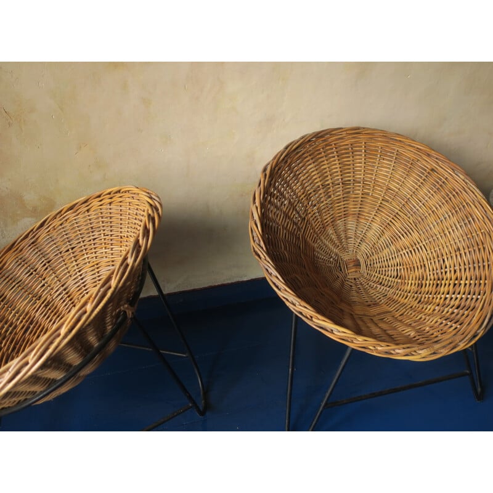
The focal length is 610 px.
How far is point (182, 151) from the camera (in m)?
1.728
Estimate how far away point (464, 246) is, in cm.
155.4
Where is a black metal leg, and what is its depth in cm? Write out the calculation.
Location: (166, 363)
Edges: (150, 264), (187, 410)
Size in pixels = √((187 − 150)² + (410 − 264)²) = 151 px
Physical size ≈ 40.0 cm
Distance from the camera = focal length × physical size ÷ size in pixels = 610 × 40.0 ÷ 151 = 161.6 cm
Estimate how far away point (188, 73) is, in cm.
160.3
